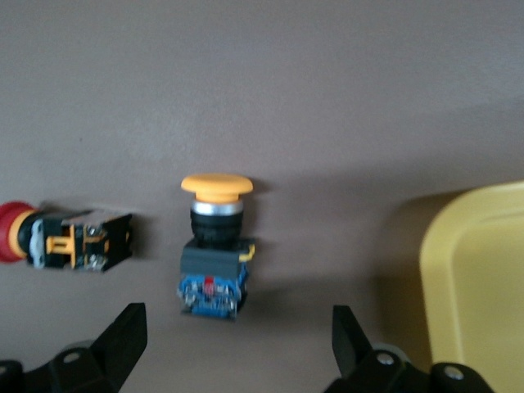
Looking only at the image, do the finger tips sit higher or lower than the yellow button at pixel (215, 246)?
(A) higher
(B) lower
(B) lower
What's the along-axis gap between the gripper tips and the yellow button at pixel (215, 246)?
0.015 m
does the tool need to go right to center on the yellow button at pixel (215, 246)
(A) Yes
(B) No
(B) No
